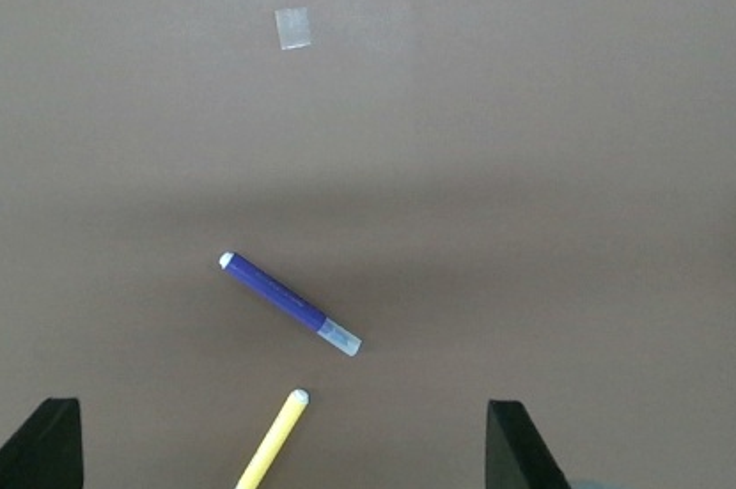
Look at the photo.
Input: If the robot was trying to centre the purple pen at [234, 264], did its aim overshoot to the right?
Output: yes
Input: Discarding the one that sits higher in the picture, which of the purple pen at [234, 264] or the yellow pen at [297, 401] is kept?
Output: the yellow pen
